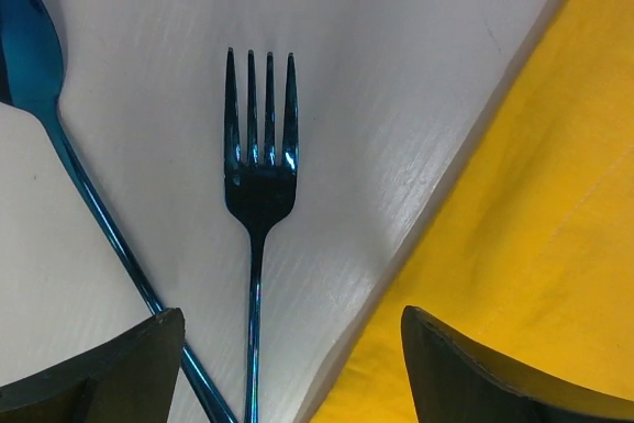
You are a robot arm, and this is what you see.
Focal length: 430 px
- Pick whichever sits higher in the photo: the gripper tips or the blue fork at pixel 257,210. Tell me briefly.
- The blue fork at pixel 257,210 is higher in the photo.
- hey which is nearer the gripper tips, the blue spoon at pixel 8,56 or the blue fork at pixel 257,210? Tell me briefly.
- It's the blue fork.
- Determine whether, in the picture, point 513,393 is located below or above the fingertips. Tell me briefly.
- Point 513,393 appears below the fingertips in the picture.
